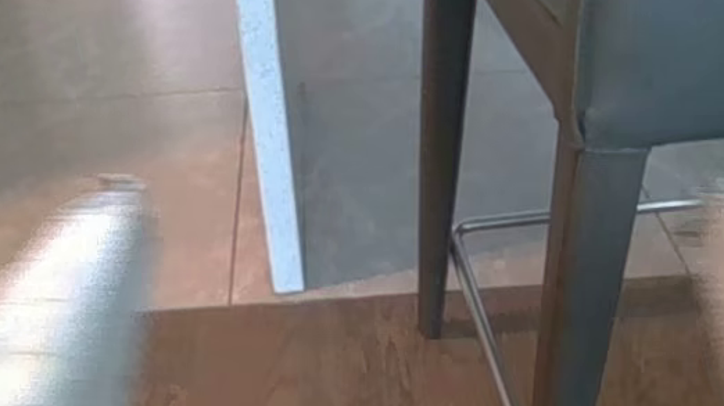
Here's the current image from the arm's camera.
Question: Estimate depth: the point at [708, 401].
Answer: roughly 99 cm

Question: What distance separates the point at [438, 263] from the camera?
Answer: roughly 102 cm

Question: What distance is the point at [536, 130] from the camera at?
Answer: roughly 148 cm

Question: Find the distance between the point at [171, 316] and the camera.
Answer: roughly 114 cm

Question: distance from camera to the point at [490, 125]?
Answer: roughly 149 cm

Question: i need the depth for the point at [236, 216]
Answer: roughly 132 cm

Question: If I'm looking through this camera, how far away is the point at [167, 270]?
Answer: roughly 122 cm

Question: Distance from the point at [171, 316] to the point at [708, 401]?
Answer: roughly 65 cm

